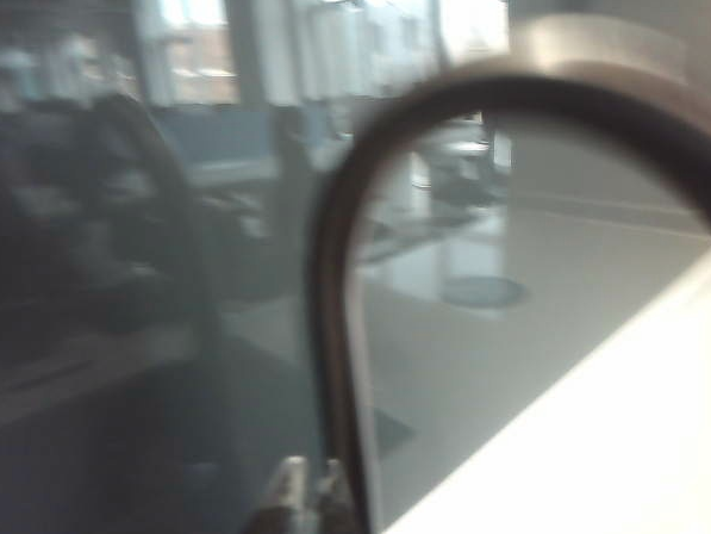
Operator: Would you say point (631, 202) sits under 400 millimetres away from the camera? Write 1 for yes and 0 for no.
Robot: 0
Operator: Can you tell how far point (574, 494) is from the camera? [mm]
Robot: Point (574, 494) is at a depth of 524 millimetres.
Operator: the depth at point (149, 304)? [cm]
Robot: In camera coordinates, point (149, 304) has a depth of 26.9 centimetres.
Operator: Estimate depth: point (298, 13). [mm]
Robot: The camera sees point (298, 13) at a depth of 295 millimetres.
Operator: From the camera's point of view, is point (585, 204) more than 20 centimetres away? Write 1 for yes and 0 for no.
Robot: 1
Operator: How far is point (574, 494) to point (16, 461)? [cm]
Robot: Going straight from point (574, 494) to point (16, 461) covers 47.8 centimetres.
